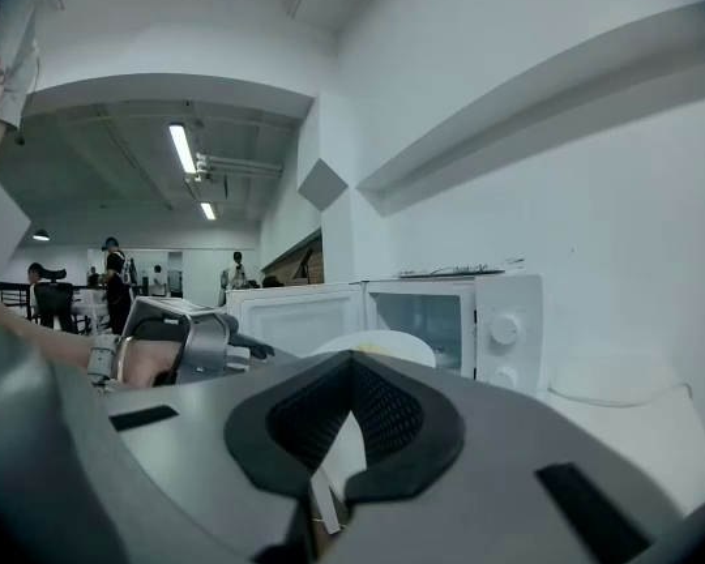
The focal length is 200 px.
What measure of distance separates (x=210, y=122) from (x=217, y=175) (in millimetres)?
1055

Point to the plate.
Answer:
[379, 347]

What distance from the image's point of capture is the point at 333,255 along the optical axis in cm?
112.9

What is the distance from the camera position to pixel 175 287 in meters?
4.878

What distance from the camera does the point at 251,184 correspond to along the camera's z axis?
12.246 ft

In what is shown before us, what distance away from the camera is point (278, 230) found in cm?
308.6

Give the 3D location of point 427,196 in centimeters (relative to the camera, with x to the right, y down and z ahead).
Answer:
(31.7, -35.6, 74.7)

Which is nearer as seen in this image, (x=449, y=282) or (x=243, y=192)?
(x=449, y=282)

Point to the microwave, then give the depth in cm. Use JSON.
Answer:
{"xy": [464, 313], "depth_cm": 32.0}

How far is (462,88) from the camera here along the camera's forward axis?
14.46 inches

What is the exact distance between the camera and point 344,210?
0.989 metres

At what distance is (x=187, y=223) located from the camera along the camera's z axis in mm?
4688

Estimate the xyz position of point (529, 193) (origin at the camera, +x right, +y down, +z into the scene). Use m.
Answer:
(0.514, -0.241, 0.416)

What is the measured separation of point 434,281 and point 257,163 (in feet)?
11.490

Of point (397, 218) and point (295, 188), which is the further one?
point (295, 188)

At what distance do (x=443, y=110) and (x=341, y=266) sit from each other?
82.9 centimetres

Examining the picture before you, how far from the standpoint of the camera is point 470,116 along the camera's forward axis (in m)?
0.422

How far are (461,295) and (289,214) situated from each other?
253.5 cm

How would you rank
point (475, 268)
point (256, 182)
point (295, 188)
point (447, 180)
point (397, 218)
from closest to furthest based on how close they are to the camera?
1. point (475, 268)
2. point (447, 180)
3. point (397, 218)
4. point (295, 188)
5. point (256, 182)
